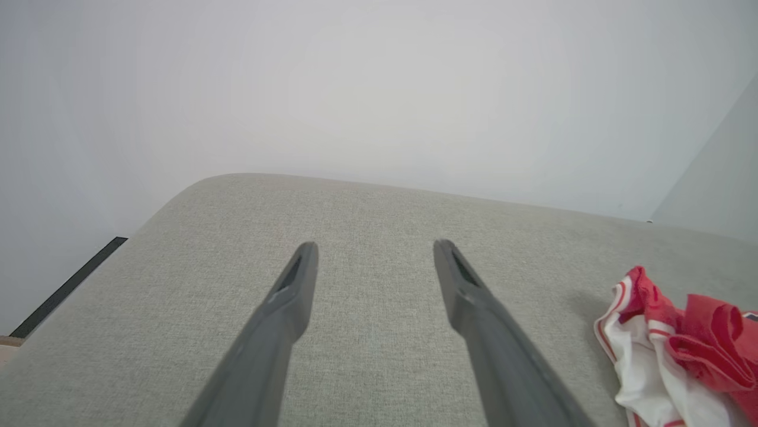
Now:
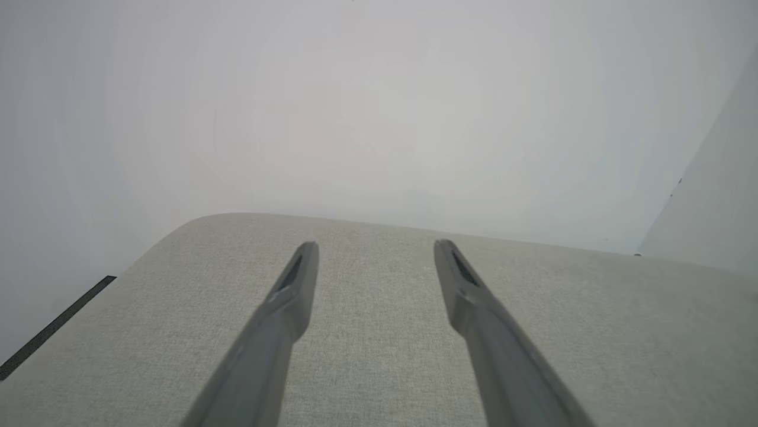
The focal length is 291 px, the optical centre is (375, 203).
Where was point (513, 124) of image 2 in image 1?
[536, 81]
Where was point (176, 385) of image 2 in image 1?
[199, 344]
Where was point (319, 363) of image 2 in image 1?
[341, 324]
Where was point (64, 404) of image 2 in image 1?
[88, 364]
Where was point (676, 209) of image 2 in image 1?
[694, 176]
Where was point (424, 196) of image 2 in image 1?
[437, 157]
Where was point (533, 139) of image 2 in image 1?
[555, 99]
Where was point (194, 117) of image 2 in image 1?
[196, 71]
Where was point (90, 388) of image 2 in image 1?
[114, 348]
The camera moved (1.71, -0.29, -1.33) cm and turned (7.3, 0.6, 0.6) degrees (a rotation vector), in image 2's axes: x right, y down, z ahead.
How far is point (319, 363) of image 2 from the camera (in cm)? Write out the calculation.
In image 1: (341, 324)
Lens distortion: small
Corrected for the turn = (341, 324) rotated by (-7.3, -0.6, -0.6) degrees = (337, 371)
Shift in x = 337 - 319 = 18 px
Pixels from centre = 337 - 375 = -38 px
Depth = (focal length * move right - pixels from centre * move ahead) / shift = (291 * 1.71 - (-38) * (-1.33)) / 18 = (497.61 - 50.54) / 18 = 447.07 / 18 = 24.8 cm
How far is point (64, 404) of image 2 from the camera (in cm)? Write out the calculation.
In image 1: (88, 364)
Lens distortion: too large to triangulate
Estimated depth ≈ 19.8 cm
